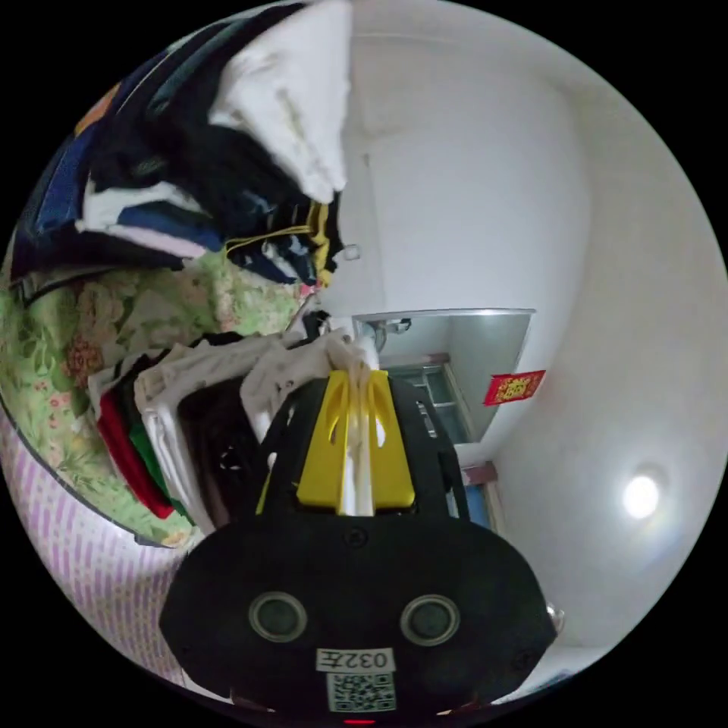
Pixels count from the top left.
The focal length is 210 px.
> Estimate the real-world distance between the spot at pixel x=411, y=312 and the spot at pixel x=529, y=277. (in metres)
1.121m
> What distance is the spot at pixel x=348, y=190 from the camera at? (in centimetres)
110.4cm
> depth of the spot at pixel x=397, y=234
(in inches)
51.1in
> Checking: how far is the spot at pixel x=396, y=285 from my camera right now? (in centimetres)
153.8cm
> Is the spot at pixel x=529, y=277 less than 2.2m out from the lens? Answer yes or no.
yes
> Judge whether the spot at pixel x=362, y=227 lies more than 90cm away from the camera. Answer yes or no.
yes
